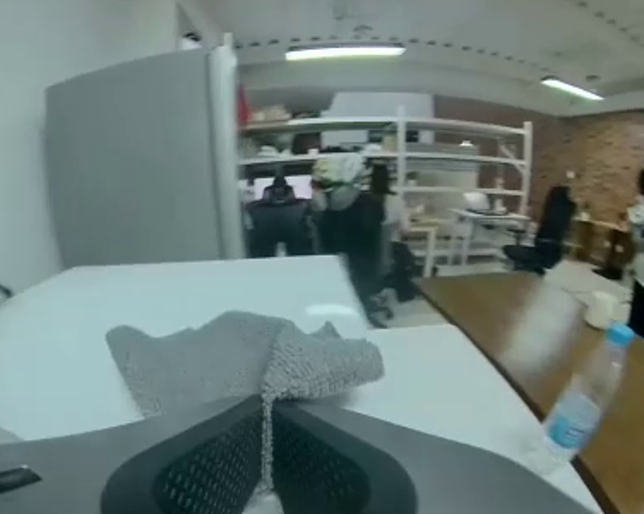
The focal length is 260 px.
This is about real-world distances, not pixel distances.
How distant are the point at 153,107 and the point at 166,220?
328 millimetres

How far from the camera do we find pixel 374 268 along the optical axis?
70.32 inches

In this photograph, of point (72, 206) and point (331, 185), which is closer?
point (72, 206)

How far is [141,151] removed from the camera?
58.2 cm

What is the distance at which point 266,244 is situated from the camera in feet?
7.161

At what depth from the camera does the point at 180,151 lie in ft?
2.013

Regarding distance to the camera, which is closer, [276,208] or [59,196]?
[59,196]

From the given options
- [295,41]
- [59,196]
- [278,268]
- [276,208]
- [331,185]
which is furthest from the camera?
[295,41]

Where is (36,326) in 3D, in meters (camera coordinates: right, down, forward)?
(-0.295, 0.074, 0.167)

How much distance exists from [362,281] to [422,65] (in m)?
3.667

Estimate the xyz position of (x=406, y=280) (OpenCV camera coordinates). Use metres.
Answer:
(0.625, 0.167, 1.913)

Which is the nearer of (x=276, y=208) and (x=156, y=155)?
(x=156, y=155)

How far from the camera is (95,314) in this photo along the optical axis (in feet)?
0.676

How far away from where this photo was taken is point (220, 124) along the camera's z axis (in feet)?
2.016

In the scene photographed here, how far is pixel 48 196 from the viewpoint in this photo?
22.97 inches

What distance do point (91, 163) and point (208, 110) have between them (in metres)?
0.382

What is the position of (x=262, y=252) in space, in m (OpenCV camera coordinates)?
(-0.508, -0.038, 2.200)

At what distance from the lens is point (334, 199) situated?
1513 mm

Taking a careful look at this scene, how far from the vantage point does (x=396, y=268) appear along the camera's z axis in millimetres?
1895

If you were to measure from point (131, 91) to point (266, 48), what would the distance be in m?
3.466

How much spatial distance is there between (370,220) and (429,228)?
1.067 m

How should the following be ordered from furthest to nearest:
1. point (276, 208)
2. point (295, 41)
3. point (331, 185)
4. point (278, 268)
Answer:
point (295, 41)
point (276, 208)
point (331, 185)
point (278, 268)

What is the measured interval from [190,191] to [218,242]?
0.549 ft
